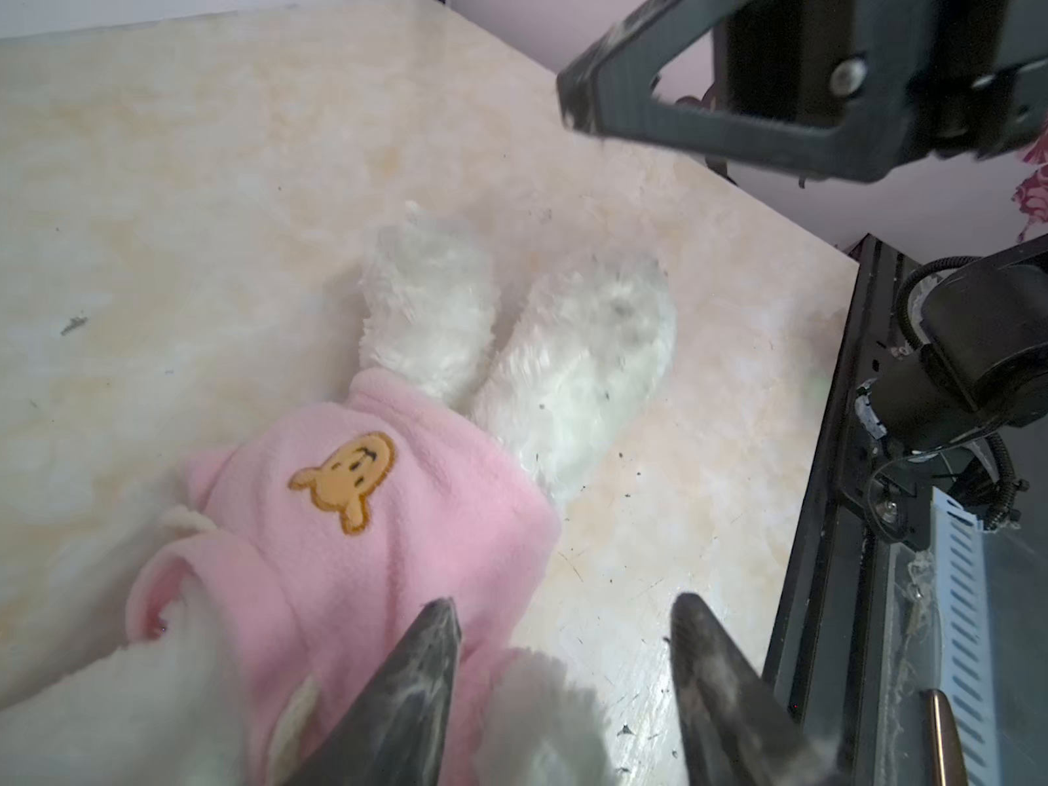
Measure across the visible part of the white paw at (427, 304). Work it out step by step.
Physical span ≈ 6.6 cm
Edge pixels: (363, 294), (494, 316)
Apparent span = sqrt((494 - 363)^2 + (316 - 294)^2) = 133 px
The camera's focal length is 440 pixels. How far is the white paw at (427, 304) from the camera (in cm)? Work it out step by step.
Distance from the camera = focal length * physical span / apparent span = 440 * 6.6 / 133 = 21.8 cm
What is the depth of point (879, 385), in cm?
34.9
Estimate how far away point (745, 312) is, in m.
0.41
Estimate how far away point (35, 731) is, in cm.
10.3
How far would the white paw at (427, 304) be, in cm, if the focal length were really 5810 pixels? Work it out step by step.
Distance from the camera = focal length * physical span / apparent span = 5810 * 6.6 / 133 = 288.3 cm
